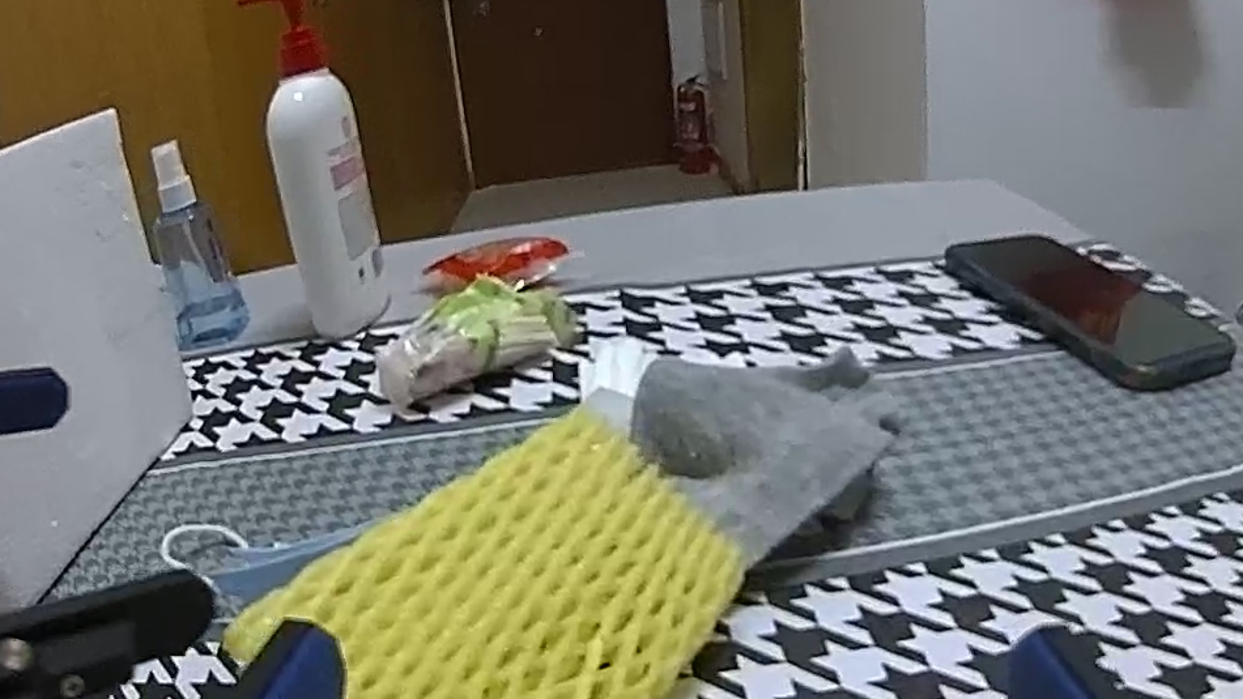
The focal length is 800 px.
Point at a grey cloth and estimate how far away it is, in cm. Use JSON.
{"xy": [770, 448], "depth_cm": 23.6}
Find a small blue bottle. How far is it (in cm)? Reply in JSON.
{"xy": [203, 290], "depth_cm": 43.2}
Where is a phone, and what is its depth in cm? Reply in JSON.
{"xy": [1097, 314], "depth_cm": 34.1}
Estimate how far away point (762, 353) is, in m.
0.36
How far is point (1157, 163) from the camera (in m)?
1.36
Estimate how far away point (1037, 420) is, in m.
0.29
